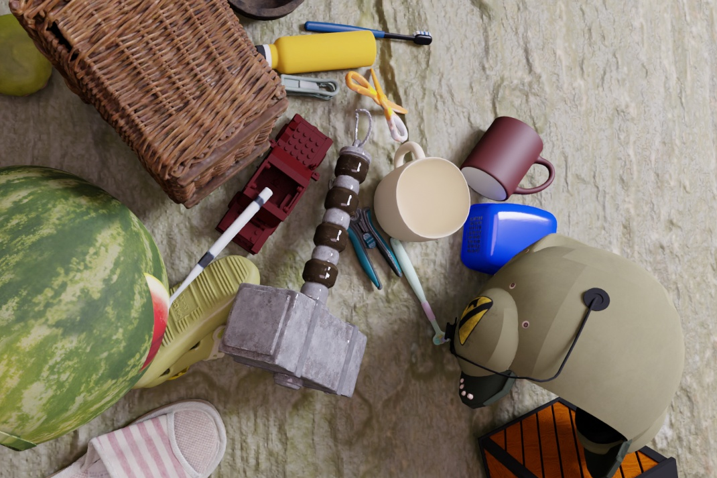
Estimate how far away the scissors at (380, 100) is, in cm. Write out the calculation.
Edge pixels: (349, 71), (407, 138)
Actual size across the line of sight ~ 10.8 cm
Size in the image = sqrt((407 - 349)**2 + (138 - 71)**2) = 89 px
Focal length ~ 610 px
Distance = focal length * actual size / size in the image = 610 * 10.8 / 89 = 74.0 cm
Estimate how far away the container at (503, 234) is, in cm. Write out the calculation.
Edge pixels: (462, 231), (556, 231)
Actual size across the line of sight ~ 12.2 cm
Size in the image = 556 - 462 = 94 px
Distance = focal length * actual size / size in the image = 610 * 12.2 / 94 = 79.2 cm
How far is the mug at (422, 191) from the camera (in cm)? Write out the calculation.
Edge pixels: (414, 141), (414, 241)
Actual size across the line of sight ~ 12.1 cm
Size in the image = 241 - 141 = 100 px
Distance = focal length * actual size / size in the image = 610 * 12.1 / 100 = 73.8 cm
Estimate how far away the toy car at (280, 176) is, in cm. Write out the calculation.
Edge pixels: (317, 128), (235, 243)
Actual size across the line of sight ~ 16.4 cm
Size in the image = sqrt((317 - 235)**2 + (243 - 128)**2) = 141 px
Distance = focal length * actual size / size in the image = 610 * 16.4 / 141 = 71.0 cm
